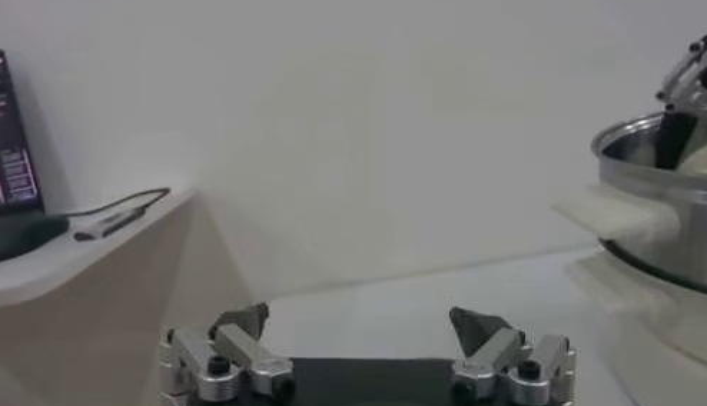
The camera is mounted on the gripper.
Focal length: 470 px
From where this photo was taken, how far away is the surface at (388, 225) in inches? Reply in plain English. Looking through the camera, the surface at (388, 225) is about 28.2 inches away.
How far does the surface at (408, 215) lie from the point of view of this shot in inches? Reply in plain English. The camera sees the surface at (408, 215) at a depth of 27.9 inches.
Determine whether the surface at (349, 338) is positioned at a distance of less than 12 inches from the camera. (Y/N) N
